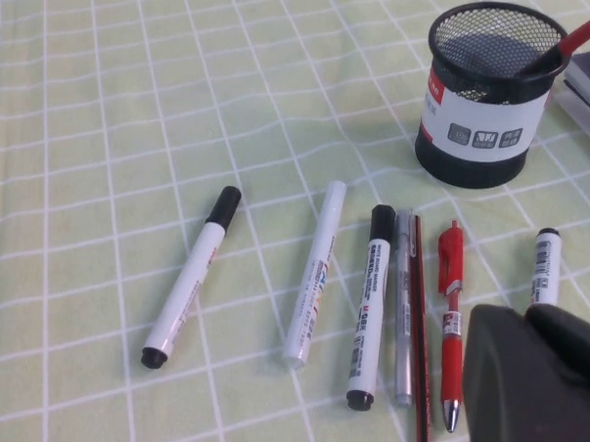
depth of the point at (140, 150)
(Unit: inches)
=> 18.8 inches
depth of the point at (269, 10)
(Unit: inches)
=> 23.8 inches
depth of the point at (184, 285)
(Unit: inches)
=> 14.8 inches
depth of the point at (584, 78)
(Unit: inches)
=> 18.2 inches
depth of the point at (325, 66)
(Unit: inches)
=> 21.2 inches
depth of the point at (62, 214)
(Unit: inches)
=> 17.1 inches
